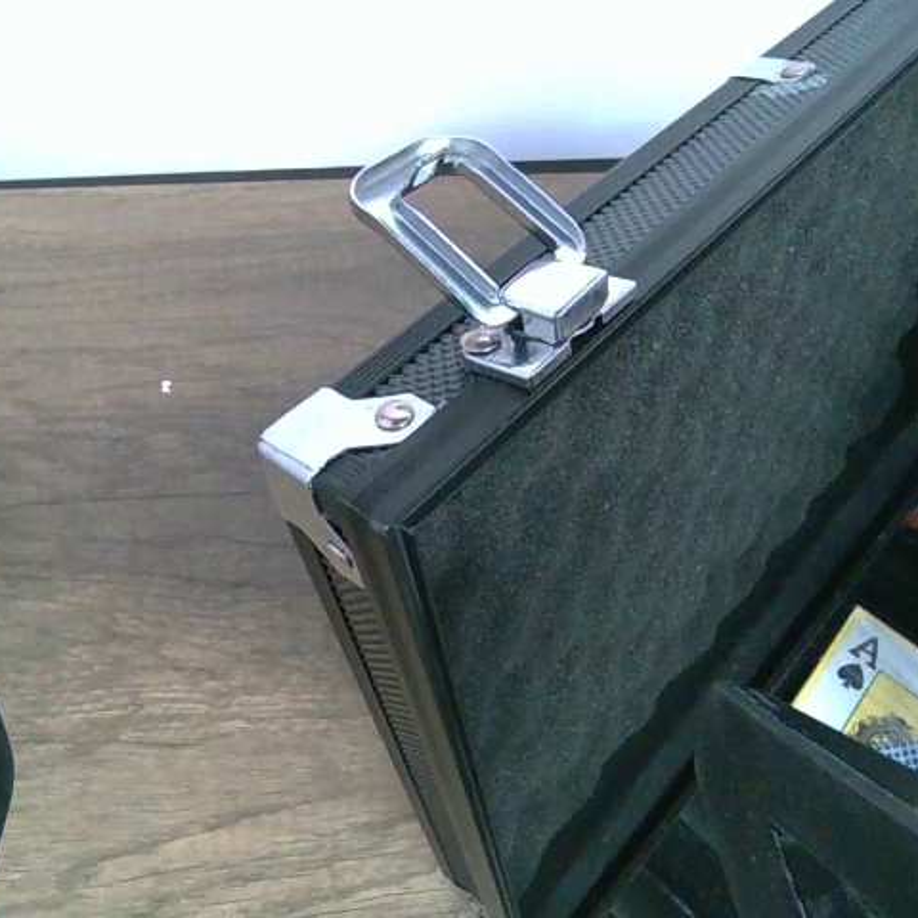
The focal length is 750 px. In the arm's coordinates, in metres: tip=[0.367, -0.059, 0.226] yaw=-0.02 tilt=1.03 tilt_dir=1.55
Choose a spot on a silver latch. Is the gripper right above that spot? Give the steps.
Silver latch: at (530, 316)
Going straight down, the gripper lands at: (352, 884)
Gap right in the picture ~ 0.025 m
Gap up in the picture ~ 0.052 m
Picture right, in the arm's axes = (cos(yaw), sin(yaw)) = (cos(-0.02), sin(-0.02)) = (1.000, -0.020)
Picture up, in the arm's axes = (-sin(yaw), cos(yaw)) = (0.020, 1.000)
Move = gap right * picture right + gap up * picture up = 0.025 * (1.000, -0.020) + 0.052 * (0.020, 1.000) = (0.026, 0.051) m
Goal = tip + move = (0.367, -0.059) + (0.026, 0.051) = (0.393, -0.008) m
Length of the move = sqrt(0.026**2 + 0.051**2) = 0.057 m
Lined up (within 0.02 m)? 0.057 >= 0.02, so no
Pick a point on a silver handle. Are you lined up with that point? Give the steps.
Silver handle: at (383, 186)
Going straight down, the gripper lands at: (352, 884)
Gap right in the picture ~ 0.004 m
Gap up in the picture ~ 0.075 m
Picture right, in the arm's axes = (cos(yaw), sin(yaw)) = (cos(-0.02), sin(-0.02)) = (1.000, -0.020)
Picture up, in the arm's axes = (-sin(yaw), cos(yaw)) = (0.020, 1.000)
Move = gap right * picture right + gap up * picture up = 0.004 * (1.000, -0.020) + 0.075 * (0.020, 1.000) = (0.005, 0.075) m
Goal = tip + move = (0.367, -0.059) + (0.005, 0.075) = (0.372, 0.016) m
Length of the move = sqrt(0.005**2 + 0.075**2) = 0.075 m
Lined up (within 0.02 m)? 0.075 >= 0.02, so no
